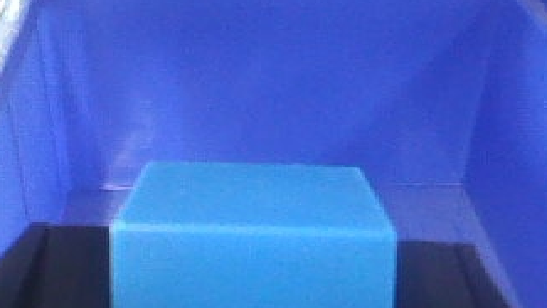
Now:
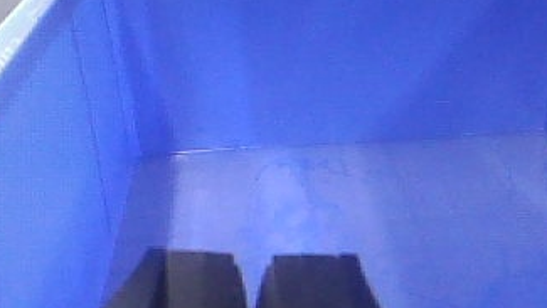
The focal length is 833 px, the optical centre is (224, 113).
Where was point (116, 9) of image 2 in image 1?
[54, 52]
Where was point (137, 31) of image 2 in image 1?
[74, 73]
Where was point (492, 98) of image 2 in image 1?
[413, 153]
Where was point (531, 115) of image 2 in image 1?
[448, 170]
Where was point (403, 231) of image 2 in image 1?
hidden
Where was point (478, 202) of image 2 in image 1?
hidden
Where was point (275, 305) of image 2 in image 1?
on the gripper
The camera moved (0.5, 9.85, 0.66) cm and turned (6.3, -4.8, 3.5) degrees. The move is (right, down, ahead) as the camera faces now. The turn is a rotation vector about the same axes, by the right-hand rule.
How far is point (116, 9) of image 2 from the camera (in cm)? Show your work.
Same point in image 1: (54, 52)
Lens distortion: small
With the camera's turn undone = (54, 52) rotated by (-6.3, 4.8, -3.5) degrees = (125, 152)
Shift in y = 152 - 9 = 143 px
Pixels from centre = 152 - 113 = 39 px
Depth = (focal length * move down - pixels from centre * move ahead) / shift = (833 * 9.85 - 39 * 0.66) / 143 = (8205.05 - 25.74) / 143 = 8179.31 / 143 = 57.2 cm
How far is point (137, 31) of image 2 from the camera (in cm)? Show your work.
Same point in image 1: (74, 73)
Lens distortion: small
With the camera's turn undone = (74, 73) rotated by (-6.3, 4.8, -3.5) degrees = (146, 172)
Shift in y = 172 - 31 = 141 px
Pixels from centre = 172 - 113 = 59 px
Depth = (focal length * move down - pixels from centre * move ahead) / shift = (833 * 9.85 - 59 * 0.66) / 141 = (8205.05 - 38.94) / 141 = 8166.11 / 141 = 57.9 cm
